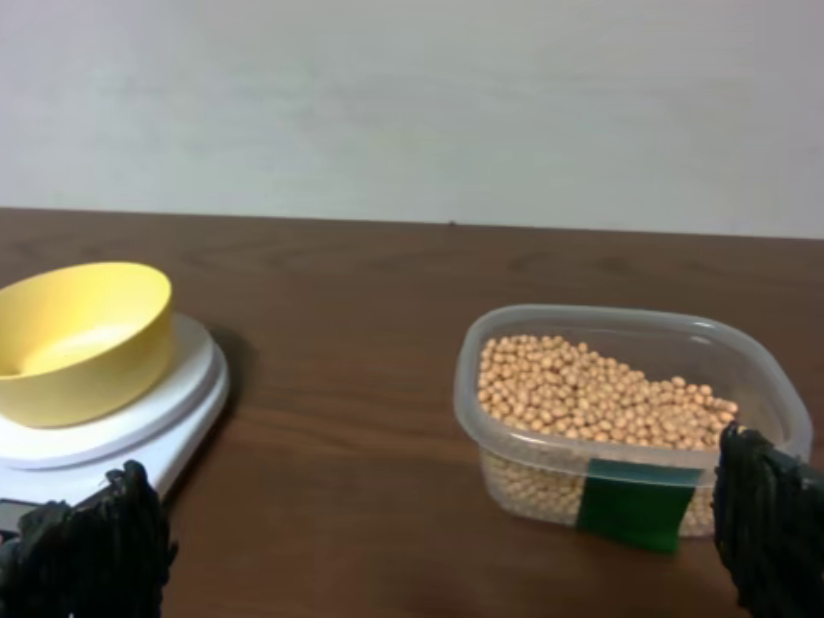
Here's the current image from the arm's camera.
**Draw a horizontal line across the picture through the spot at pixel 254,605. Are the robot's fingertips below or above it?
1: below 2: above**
2

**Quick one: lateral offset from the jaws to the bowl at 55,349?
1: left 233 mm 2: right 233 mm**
1

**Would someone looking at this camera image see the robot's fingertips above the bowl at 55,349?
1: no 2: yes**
1

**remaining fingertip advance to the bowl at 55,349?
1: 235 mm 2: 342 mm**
1

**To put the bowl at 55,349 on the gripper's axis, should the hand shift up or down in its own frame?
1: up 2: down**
2

